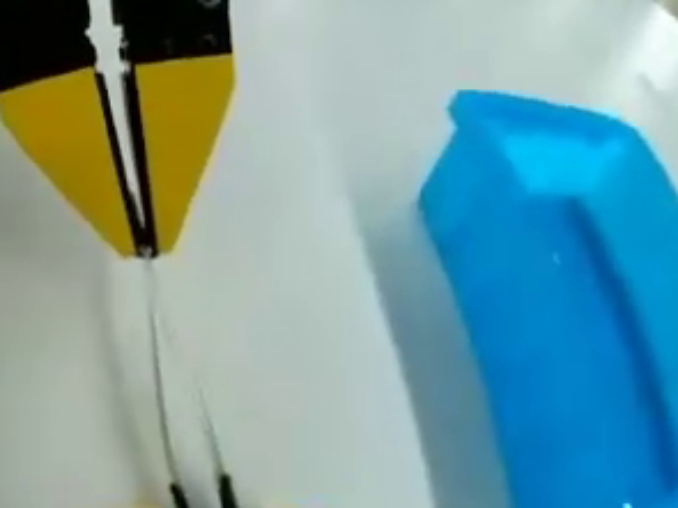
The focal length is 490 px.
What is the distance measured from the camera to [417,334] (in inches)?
6.74

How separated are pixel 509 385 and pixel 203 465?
10.2 centimetres

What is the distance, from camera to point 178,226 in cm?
11.1

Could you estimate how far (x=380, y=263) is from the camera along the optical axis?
183 mm

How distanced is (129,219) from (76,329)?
0.176 feet

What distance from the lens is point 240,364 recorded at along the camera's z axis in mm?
146

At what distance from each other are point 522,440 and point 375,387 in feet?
0.180

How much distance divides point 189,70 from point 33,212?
0.326 feet

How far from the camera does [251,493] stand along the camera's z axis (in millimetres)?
126

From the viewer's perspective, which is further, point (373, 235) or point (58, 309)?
point (373, 235)

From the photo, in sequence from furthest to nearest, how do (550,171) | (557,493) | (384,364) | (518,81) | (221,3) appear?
(518,81)
(550,171)
(384,364)
(557,493)
(221,3)

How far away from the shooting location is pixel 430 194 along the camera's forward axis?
194mm

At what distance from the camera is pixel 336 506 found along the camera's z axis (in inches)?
5.17

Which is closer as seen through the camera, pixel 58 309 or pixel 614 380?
pixel 58 309

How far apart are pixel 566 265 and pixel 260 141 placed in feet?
0.493

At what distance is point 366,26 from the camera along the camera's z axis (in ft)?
0.924

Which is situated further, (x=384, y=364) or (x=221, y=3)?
(x=384, y=364)

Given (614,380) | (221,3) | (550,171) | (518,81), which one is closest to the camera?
(221,3)

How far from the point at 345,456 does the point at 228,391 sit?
4.2 cm

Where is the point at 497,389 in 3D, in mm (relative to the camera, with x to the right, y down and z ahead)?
(58, 46, 161)

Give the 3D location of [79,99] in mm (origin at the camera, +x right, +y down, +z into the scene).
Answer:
(-52, -33, 87)

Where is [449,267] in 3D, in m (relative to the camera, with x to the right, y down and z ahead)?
(0.043, 0.005, 0.187)

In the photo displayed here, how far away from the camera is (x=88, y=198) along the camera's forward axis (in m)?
0.097
